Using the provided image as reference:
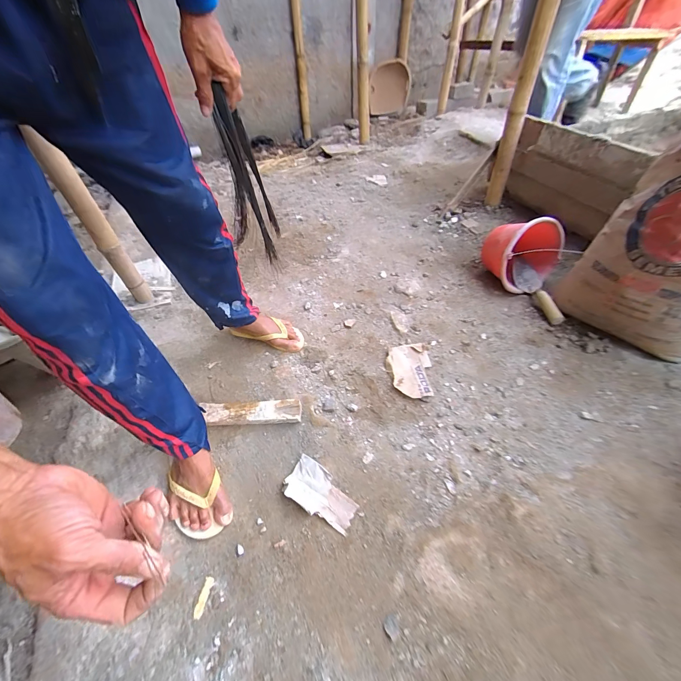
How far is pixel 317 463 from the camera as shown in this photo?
2.338 feet

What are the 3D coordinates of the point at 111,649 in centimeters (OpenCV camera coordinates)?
(-38.0, 51.3, 52.8)

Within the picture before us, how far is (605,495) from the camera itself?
2.104 ft

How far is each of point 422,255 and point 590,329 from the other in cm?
62.5

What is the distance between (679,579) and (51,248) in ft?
3.56

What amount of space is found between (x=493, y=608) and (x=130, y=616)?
571 mm

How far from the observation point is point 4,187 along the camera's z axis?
0.34m

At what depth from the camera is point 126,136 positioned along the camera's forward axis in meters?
0.45

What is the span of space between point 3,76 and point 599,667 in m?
1.07

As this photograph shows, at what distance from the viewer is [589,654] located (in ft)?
1.64

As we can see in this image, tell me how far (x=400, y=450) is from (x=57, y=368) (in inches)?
25.66

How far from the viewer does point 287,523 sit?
653mm

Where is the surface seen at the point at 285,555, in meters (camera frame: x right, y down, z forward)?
(-0.106, 0.417, 0.617)

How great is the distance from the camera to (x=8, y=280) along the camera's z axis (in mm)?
336

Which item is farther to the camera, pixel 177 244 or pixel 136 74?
pixel 177 244

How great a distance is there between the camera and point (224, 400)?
2.830ft

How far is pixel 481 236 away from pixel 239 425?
1.20m

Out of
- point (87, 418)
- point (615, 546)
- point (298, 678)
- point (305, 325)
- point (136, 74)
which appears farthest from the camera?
point (305, 325)

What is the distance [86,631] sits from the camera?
544mm

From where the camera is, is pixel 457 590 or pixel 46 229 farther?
pixel 457 590

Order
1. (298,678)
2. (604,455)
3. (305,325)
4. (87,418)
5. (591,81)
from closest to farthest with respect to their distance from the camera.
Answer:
(298,678), (604,455), (87,418), (305,325), (591,81)

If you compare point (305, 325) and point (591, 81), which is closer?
point (305, 325)

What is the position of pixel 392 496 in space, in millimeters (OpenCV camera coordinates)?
(111, 333, 679)
